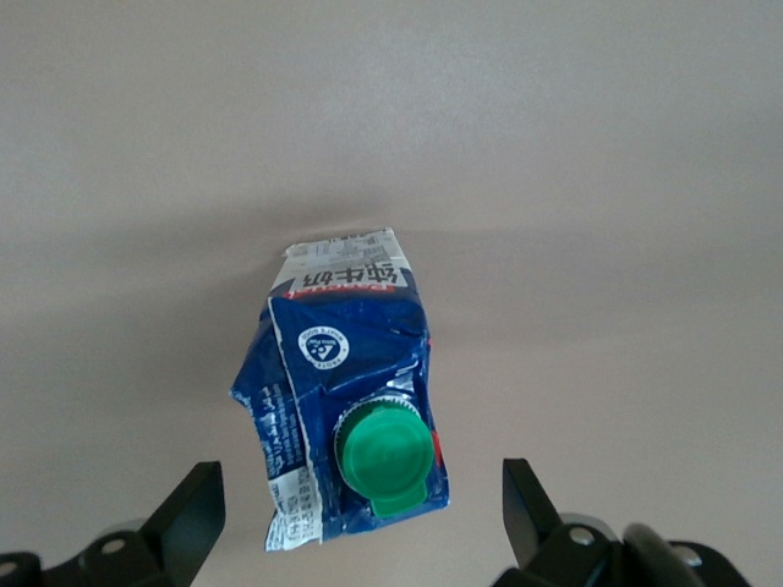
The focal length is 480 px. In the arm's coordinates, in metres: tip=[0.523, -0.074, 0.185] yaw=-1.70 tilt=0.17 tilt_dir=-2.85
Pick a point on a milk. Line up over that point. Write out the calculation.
Milk: pixel (349, 368)
Spot straight below the gripper: (363, 467)
Error right in the picture ≈ -0.004 m
Error up in the picture ≈ 0.037 m
Picture right, in the arm's axes = (cos(yaw), sin(yaw)) = (cos(-1.70), sin(-1.70)) = (-0.129, -0.992)
Picture up, in the arm's axes = (-sin(yaw), cos(yaw)) = (0.992, -0.129)
Move = error right * picture right + error up * picture up = -0.004 * (-0.129, -0.992) + 0.037 * (0.992, -0.129) = (0.037, -0.001) m
Goal = tip + move = (0.523, -0.074) + (0.037, -0.001) = (0.560, -0.075) m
Length of the move = sqrt(0.037^2 + (-0.001)^2) = 0.037 m
Lined up before the move (within 0.02 m)? 0.037 >= 0.02, so no
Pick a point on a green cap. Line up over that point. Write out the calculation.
Green cap: pixel (382, 456)
Spot straight below the gripper: (363, 467)
Error right in the picture ≈ 0.007 m
Error up in the picture ≈ 0.012 m
Picture right, in the arm's axes = (cos(yaw), sin(yaw)) = (cos(-1.70), sin(-1.70)) = (-0.129, -0.992)
Picture up, in the arm's axes = (-sin(yaw), cos(yaw)) = (0.992, -0.129)
Move = error right * picture right + error up * picture up = 0.007 * (-0.129, -0.992) + 0.012 * (0.992, -0.129) = (0.011, -0.008) m
Goal = tip + move = (0.523, -0.074) + (0.011, -0.008) = (0.534, -0.082) m
Length of the move = sqrt(0.011^2 + (-0.008)^2) = 0.014 m
Lined up before the move (within 0.02 m)? 0.014 < 0.02, so yes
